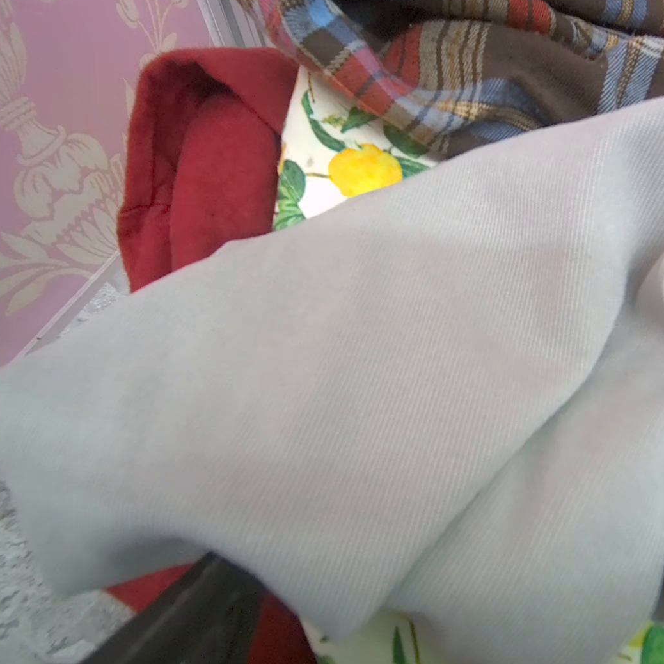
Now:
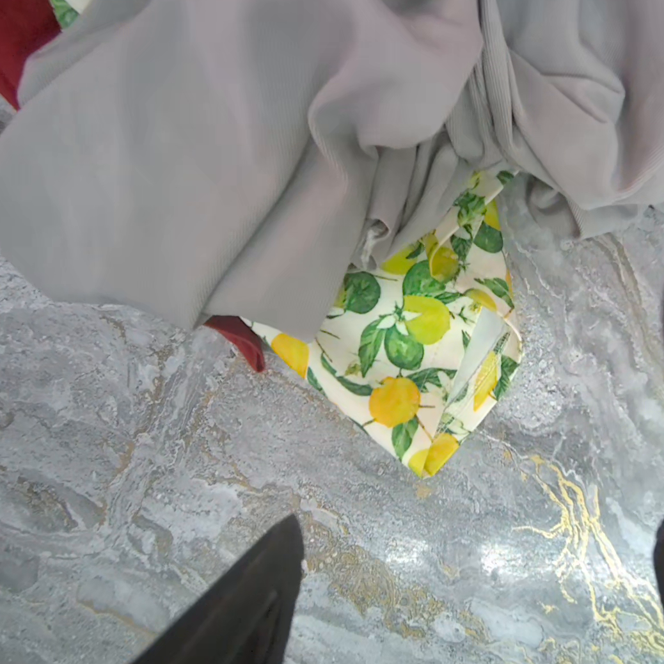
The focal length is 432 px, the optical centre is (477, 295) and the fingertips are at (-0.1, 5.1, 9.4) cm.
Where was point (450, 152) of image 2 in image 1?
out of view
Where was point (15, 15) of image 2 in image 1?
[222, 221]
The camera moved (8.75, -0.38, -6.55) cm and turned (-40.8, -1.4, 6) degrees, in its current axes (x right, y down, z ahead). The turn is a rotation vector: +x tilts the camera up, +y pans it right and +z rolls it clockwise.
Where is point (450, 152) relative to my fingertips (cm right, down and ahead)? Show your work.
Same point in image 1: out of view, so can't triangulate
Estimated depth ≈ 17.7 cm
Right of the camera ≈ -1.1 cm
Down from the camera ≈ -5.5 cm
Offset = (right, down, depth) - fingertips = (-1.1, -5.5, 17.7) - (-0.1, 5.1, 9.4) = (-1.0, -10.6, 8.3) cm
Would the fingertips close on that exact spot? no
